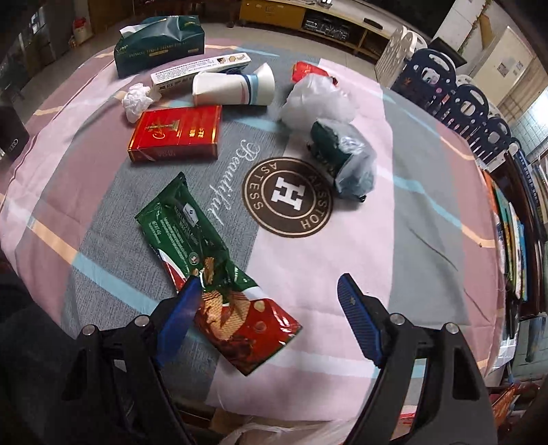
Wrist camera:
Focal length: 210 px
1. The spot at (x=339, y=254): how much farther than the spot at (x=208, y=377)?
5.2cm
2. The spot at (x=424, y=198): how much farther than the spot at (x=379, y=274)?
4.4cm
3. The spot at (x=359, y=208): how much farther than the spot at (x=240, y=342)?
9.0cm
